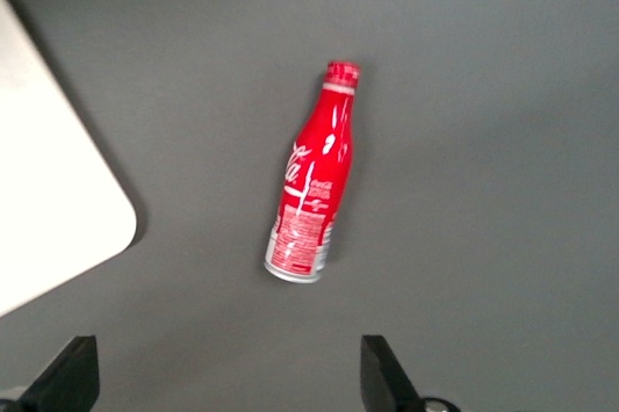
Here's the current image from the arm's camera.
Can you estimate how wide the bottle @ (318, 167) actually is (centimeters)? Best guess: 5.0 cm.
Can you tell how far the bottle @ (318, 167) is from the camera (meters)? 0.365 m.
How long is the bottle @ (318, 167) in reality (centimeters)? It comes to about 18.8 cm.
